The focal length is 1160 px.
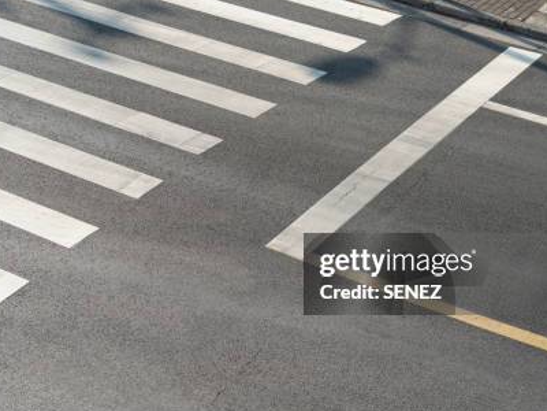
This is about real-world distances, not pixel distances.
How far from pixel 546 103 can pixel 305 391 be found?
17.8ft

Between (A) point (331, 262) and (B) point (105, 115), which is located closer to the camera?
(A) point (331, 262)

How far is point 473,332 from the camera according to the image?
9.56 meters

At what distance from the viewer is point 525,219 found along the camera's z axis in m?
10.9

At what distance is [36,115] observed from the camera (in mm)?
12524

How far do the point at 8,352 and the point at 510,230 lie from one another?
15.2 feet

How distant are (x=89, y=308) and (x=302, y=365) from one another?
1926 millimetres

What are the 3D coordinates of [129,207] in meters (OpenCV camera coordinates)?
(-1.38, 0.02, 11.06)

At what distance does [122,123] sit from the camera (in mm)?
12376

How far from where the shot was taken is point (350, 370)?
916cm

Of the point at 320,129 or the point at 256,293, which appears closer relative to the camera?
the point at 256,293

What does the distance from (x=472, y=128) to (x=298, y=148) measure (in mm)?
1896

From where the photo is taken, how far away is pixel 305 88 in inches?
517

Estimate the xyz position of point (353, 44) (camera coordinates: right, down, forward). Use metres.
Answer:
(0.97, -1.96, 14.16)

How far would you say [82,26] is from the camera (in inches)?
572

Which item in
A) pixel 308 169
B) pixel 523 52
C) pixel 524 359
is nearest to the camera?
pixel 524 359

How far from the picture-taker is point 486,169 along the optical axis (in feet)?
38.2

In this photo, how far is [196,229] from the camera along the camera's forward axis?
1076 centimetres

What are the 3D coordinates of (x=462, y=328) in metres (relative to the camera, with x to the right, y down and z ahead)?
(1.55, 1.00, 9.60)

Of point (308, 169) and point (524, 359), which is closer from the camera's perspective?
point (524, 359)

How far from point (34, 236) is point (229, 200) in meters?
1.87

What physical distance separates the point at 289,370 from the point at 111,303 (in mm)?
1732

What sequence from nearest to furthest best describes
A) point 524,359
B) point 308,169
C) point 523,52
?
point 524,359, point 308,169, point 523,52
